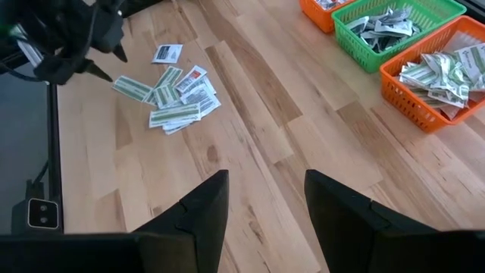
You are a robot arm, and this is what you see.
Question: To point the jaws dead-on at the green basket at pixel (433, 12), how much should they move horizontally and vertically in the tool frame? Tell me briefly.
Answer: Just 28.2 cm to the right and 10.5 cm up.

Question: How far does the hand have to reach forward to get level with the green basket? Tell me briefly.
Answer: Looks like 32.9 cm.

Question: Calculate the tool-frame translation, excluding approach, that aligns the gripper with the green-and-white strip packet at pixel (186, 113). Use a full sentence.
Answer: It's 11.4 cm to the left and 5.3 cm down in the gripper's frame.

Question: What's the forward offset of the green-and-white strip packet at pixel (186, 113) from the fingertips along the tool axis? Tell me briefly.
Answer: Estimated 30.5 cm.

